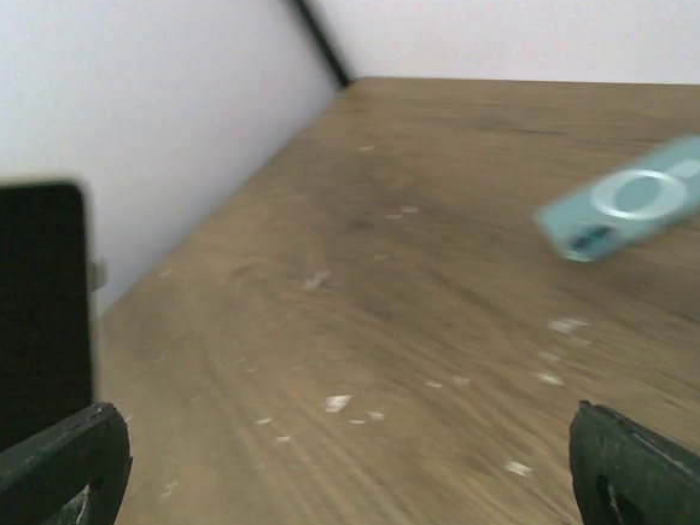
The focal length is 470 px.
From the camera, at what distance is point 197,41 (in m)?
0.766

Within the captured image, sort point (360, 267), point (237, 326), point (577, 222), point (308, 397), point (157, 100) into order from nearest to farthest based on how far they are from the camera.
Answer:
point (577, 222) < point (308, 397) < point (360, 267) < point (237, 326) < point (157, 100)

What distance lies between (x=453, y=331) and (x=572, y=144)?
24.0 cm

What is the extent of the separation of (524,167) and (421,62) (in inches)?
12.81

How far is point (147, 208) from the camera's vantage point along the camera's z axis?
0.802m

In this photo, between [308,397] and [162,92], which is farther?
[162,92]

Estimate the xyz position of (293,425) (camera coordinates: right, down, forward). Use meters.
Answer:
(-0.050, 0.145, 0.417)

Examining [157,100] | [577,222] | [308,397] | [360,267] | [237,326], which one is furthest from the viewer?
[157,100]

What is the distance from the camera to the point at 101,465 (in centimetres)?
8.3

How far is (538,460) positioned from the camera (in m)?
0.301

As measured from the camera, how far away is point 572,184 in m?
0.444

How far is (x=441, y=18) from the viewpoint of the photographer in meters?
0.629

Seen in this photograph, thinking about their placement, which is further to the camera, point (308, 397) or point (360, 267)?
point (360, 267)

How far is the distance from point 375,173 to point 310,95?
0.367 metres

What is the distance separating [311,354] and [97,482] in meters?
0.387

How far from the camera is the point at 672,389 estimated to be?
0.290m

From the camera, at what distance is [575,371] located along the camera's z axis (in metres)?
0.327

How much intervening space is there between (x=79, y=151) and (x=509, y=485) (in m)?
0.740

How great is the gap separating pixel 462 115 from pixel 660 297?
0.366 m

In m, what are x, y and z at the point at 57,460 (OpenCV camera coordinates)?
(-0.045, 0.030, 0.071)

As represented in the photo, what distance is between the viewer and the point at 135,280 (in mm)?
828

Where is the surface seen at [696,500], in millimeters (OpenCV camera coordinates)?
(45, 31, 62)

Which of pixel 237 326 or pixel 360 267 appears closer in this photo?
pixel 360 267
